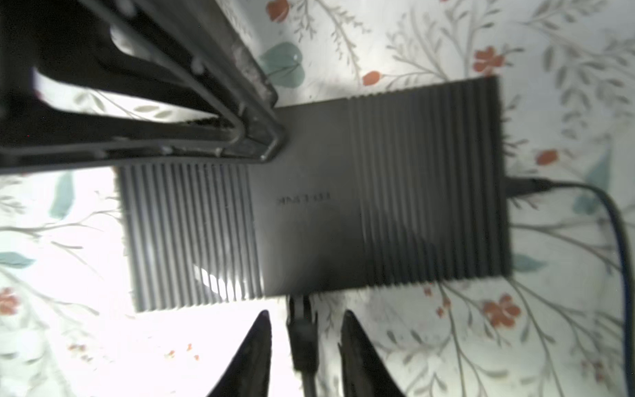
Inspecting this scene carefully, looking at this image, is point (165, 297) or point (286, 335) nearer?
point (165, 297)

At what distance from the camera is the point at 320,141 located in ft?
0.273

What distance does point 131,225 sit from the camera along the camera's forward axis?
0.085 m

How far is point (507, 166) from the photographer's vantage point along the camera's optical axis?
10.8cm

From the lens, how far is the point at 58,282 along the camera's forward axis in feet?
0.376

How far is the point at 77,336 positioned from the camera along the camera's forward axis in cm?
11.7

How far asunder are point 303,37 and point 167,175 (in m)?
0.081

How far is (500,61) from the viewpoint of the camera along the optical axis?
0.343ft

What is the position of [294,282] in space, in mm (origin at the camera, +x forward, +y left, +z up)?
(86, 9, -29)

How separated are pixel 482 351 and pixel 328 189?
10.6 cm

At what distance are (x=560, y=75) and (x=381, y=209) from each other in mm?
101

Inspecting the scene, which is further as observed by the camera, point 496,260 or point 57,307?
point 57,307

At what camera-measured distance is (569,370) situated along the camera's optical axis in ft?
0.378

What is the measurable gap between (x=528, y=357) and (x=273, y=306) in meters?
0.121

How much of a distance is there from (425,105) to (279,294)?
0.272 feet

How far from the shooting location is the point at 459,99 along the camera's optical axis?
0.271 ft

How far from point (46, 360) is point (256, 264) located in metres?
0.138

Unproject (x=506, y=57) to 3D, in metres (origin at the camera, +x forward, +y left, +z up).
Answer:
(0.104, -0.083, 0.058)

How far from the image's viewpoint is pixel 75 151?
0.054m

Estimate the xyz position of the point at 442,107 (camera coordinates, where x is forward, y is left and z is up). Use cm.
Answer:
(8.3, -4.4, 3.0)
